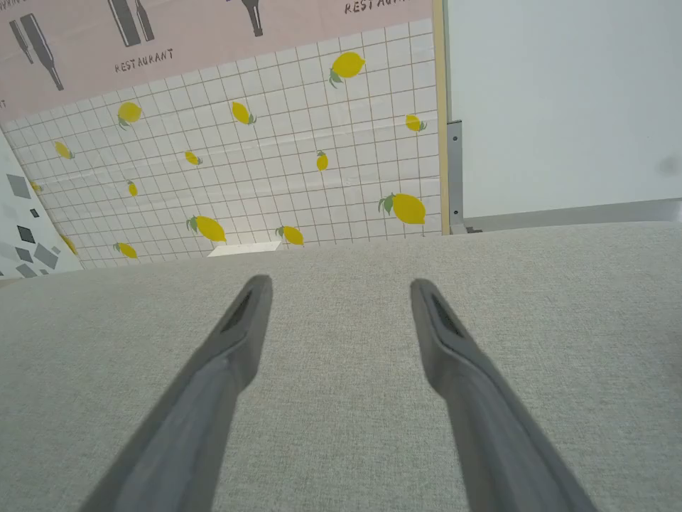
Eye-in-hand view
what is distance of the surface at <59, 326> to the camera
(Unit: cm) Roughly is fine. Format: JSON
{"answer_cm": 38}
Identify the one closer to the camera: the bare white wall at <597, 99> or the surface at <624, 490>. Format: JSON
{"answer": "surface at <624, 490>"}
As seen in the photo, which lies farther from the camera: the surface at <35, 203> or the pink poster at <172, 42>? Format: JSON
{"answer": "surface at <35, 203>"}
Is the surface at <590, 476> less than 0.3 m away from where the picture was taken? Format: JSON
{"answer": true}
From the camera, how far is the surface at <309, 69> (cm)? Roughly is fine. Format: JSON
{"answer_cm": 79}
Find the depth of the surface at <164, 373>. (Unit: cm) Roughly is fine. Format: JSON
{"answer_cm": 28}
